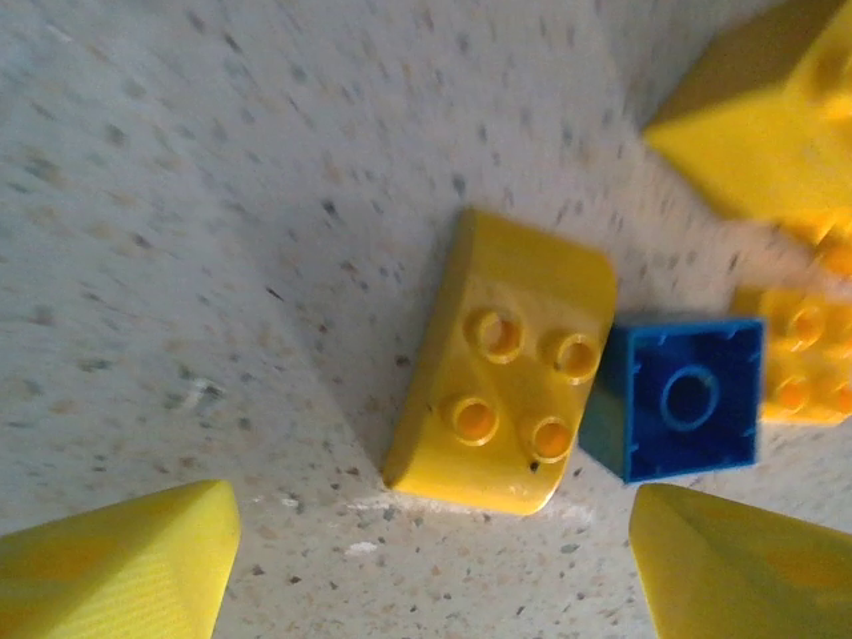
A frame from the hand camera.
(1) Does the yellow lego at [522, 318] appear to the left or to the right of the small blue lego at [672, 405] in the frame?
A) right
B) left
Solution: B) left
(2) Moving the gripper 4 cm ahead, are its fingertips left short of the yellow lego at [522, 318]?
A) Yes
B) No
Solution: B) No
